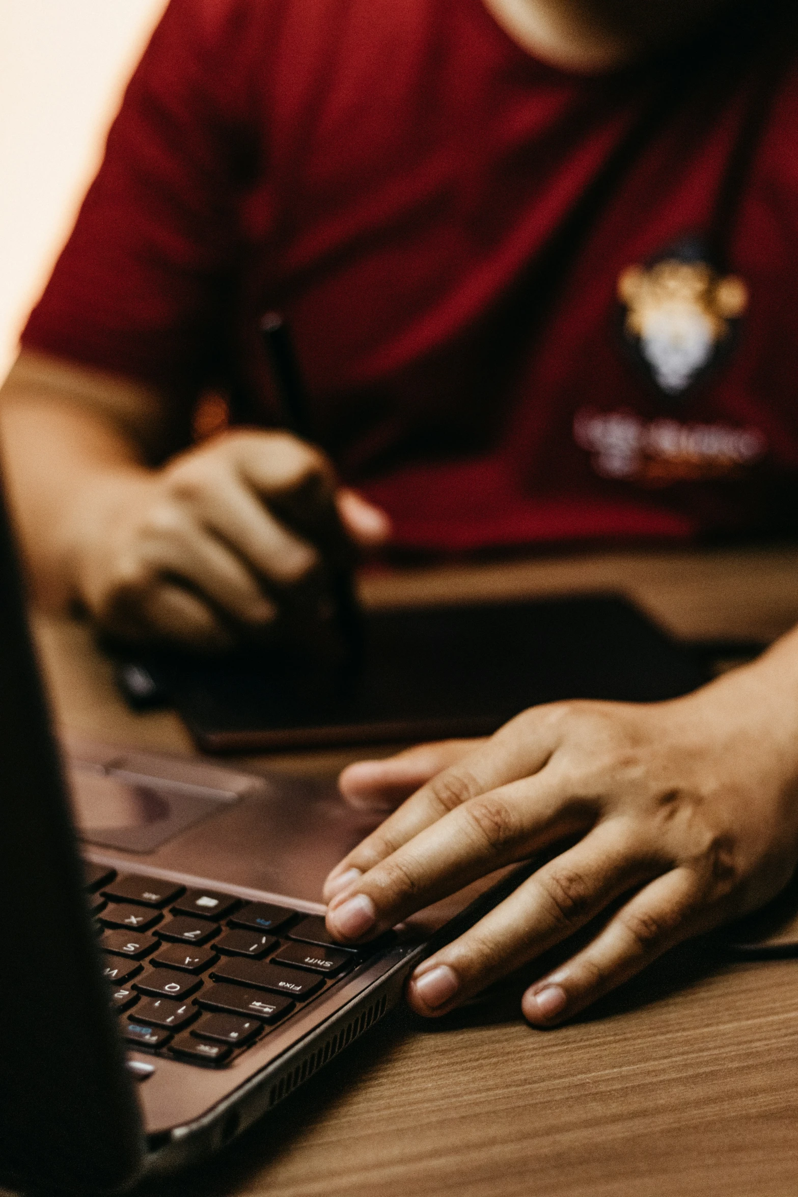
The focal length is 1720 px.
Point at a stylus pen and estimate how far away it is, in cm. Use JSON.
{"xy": [304, 431], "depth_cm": 77.5}
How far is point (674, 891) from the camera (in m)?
0.512
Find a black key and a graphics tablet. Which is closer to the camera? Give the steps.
Black key: pixel (267, 977), depth ~ 47.6 cm
Graphics tablet: pixel (430, 676), depth ~ 70.5 cm
Compare the depths: 47.6 < 70.5
Closer: black key
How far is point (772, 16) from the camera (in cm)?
93.4
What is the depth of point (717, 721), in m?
0.559
